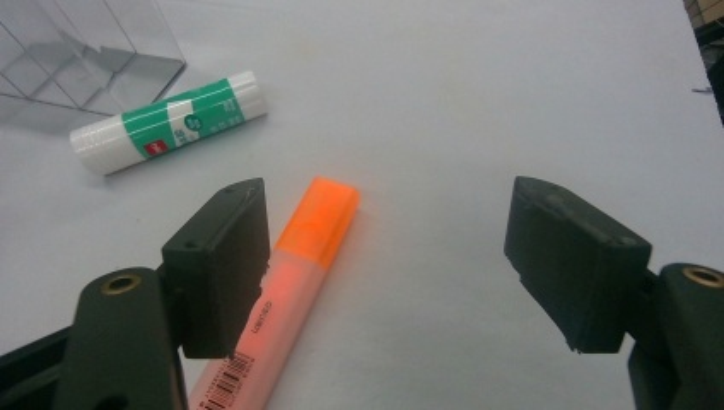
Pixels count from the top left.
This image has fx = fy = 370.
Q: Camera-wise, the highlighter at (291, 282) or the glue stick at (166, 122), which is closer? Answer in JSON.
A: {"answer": "highlighter"}
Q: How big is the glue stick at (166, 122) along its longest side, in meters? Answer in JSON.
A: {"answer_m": 0.096}
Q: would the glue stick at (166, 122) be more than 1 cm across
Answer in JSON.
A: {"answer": true}
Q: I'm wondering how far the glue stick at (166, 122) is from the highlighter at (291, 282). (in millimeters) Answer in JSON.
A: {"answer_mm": 112}
